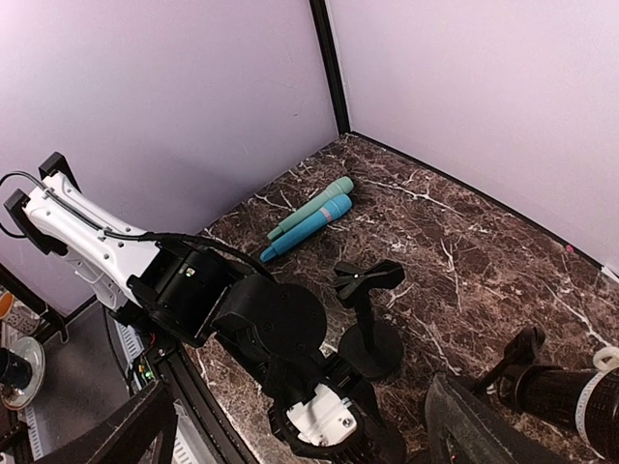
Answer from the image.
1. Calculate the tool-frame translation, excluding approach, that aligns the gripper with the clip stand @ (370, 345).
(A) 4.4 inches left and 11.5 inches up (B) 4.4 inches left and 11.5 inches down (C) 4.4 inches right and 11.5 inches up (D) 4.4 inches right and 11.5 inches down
(D)
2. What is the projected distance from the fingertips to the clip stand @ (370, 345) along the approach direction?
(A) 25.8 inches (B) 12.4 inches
(B)
